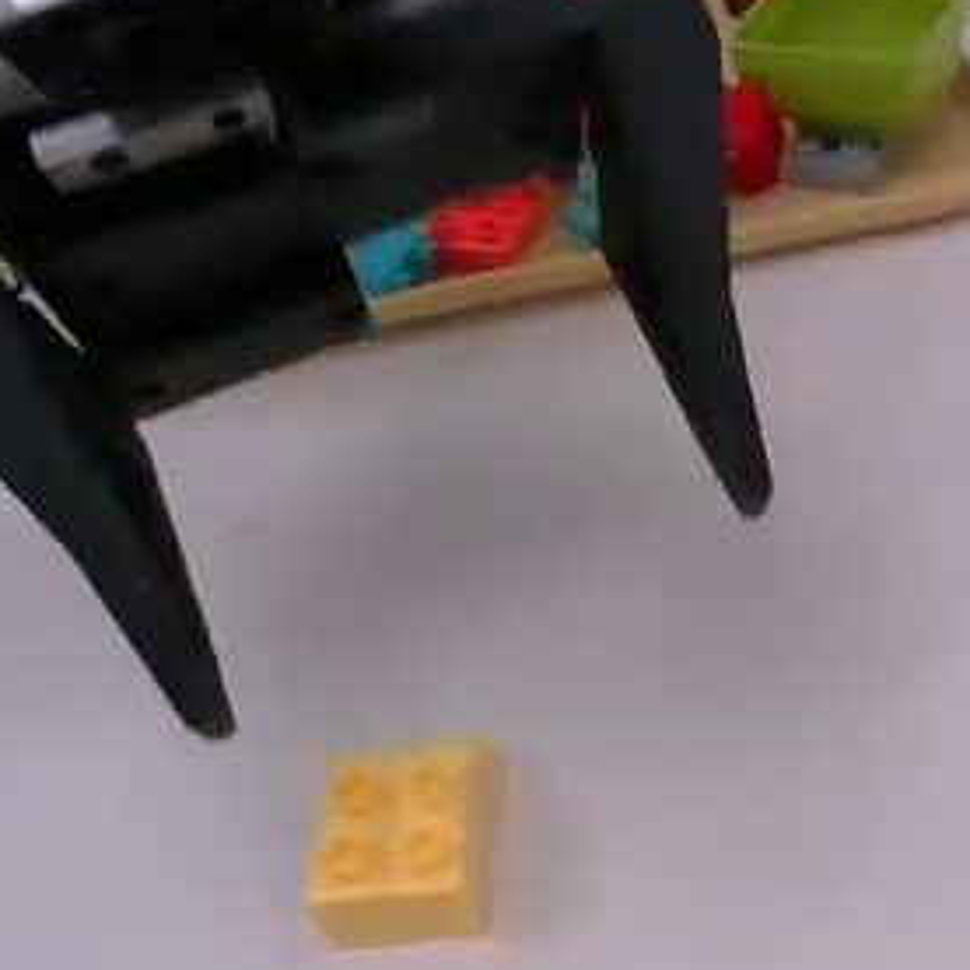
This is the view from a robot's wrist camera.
The green open box at x=856, y=47 or the loose block at x=407, y=842: which one is farther away from the camera? Format: JSON Answer: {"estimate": "green open box"}
teleop here, will the loose block at x=407, y=842 fit between the pads at 2cm open? Format: JSON Answer: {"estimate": false}
